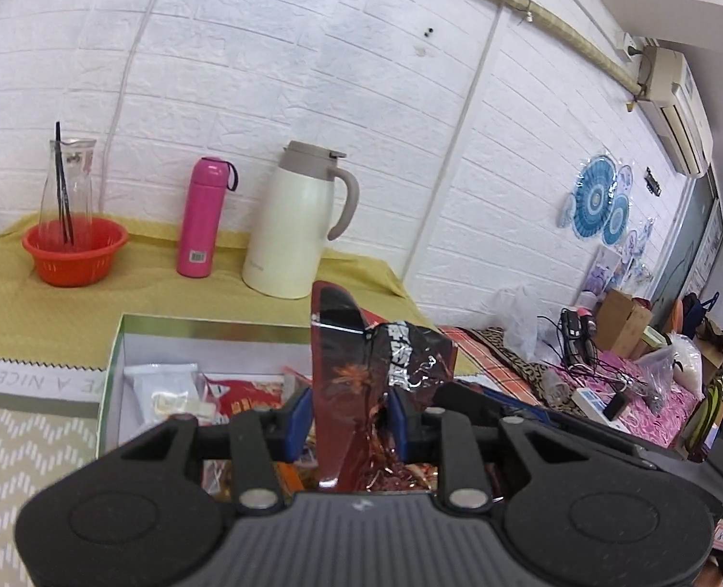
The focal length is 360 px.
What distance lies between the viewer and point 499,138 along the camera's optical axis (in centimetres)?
76.8

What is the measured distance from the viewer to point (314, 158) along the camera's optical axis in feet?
1.743

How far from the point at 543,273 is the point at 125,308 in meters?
1.138

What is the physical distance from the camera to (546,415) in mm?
181

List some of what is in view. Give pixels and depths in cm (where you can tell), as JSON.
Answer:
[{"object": "glass carafe", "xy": [73, 247]}, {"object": "open green box", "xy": [114, 353], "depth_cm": 24.9}, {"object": "pink bottle", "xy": [203, 218], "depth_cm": 52.8}, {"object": "cream jug", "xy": [296, 223], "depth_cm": 55.7}]

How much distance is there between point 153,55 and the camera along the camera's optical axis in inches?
16.55

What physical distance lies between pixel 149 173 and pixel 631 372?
59.63 inches

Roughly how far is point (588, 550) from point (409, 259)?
2.635 feet

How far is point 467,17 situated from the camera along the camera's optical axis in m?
0.589

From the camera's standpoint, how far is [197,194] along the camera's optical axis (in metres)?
0.508

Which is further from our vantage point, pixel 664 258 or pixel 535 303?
pixel 664 258

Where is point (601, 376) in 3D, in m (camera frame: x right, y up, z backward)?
(0.769, -0.259, -0.936)

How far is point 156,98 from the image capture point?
1.513 feet

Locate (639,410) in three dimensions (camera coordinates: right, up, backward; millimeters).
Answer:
(869, -355, -824)

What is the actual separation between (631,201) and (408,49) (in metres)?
1.175

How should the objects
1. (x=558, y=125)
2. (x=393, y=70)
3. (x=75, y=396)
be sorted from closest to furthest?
(x=75, y=396) → (x=393, y=70) → (x=558, y=125)

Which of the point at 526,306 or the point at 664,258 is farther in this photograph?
the point at 664,258

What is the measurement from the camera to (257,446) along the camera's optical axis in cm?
7.8
